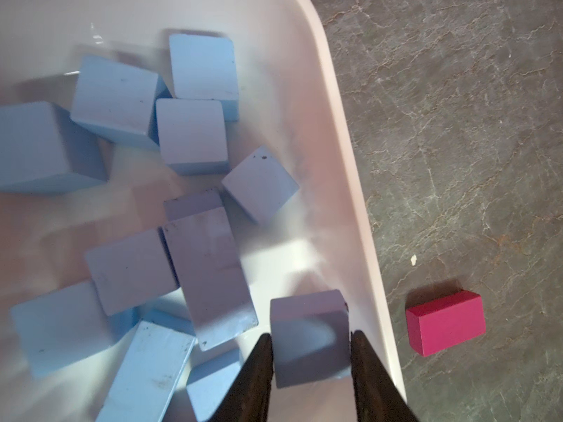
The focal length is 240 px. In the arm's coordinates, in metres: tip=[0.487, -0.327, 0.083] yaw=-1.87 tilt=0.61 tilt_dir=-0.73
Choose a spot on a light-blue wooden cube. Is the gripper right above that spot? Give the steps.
Light-blue wooden cube: at (305, 314)
Where the gripper would land: (312, 343)
Error right in the image ≈ -0.004 m
Error up in the image ≈ 0.013 m
Image right, in the arm's axes = (cos(yaw), sin(yaw)) = (cos(-1.87), sin(-1.87)) = (-0.295, -0.956)
Image up, in the arm's axes = (-sin(yaw), cos(yaw)) = (0.956, -0.295)
Move = error right × image right + error up × image up = -0.004 × (-0.295, -0.956) + 0.013 × (0.956, -0.295) = (0.014, 0.000) m
Goal = tip + move = (0.487, -0.327) + (0.014, 0.000) = (0.501, -0.327) m
Length of the move = √(0.014² + 0.000²) = 0.014 m
Lined up (within 0.02 m)? 0.014 < 0.02, so yes
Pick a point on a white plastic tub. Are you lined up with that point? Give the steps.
White plastic tub: at (342, 145)
Where the gripper would land: (312, 343)
Error right in the image ≈ 0.013 m
Error up in the image ≈ 0.076 m
Image right, in the arm's axes = (cos(yaw), sin(yaw)) = (cos(-1.87), sin(-1.87)) = (-0.295, -0.956)
Image up, in the arm's axes = (-sin(yaw), cos(yaw)) = (0.956, -0.295)
Move = error right × image right + error up × image up = 0.013 × (-0.295, -0.956) + 0.076 × (0.956, -0.295) = (0.069, -0.035) m
Goal = tip + move = (0.487, -0.327) + (0.069, -0.035) = (0.556, -0.362) m
Length of the move = √(0.069² + (-0.035)²) = 0.077 m
Lined up (within 0.02 m)? 0.077 ≥ 0.02, so no
